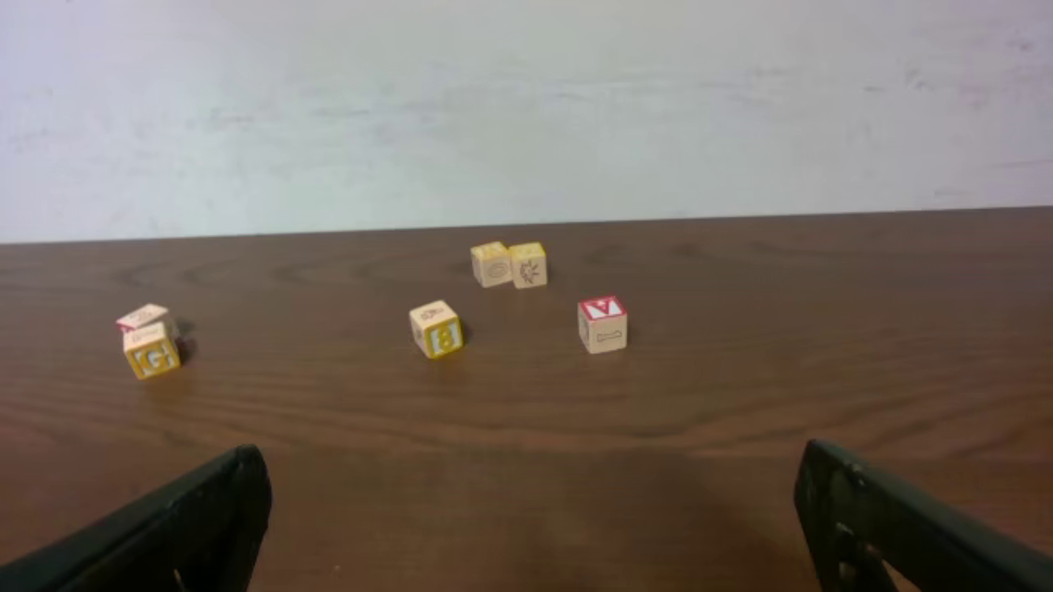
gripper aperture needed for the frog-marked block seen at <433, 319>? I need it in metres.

Around 0.036 metres across.

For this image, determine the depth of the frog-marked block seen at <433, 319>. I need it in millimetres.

It's about 396 millimetres away.

